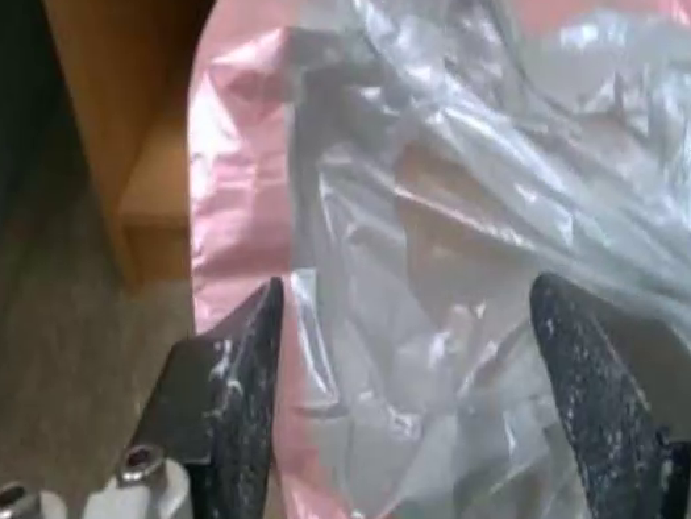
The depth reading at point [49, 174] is 61.9 cm.
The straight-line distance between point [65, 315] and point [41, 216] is 9.9 cm.
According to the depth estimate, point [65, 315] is 53.2 cm from the camera.
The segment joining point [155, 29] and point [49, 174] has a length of 16.3 cm.
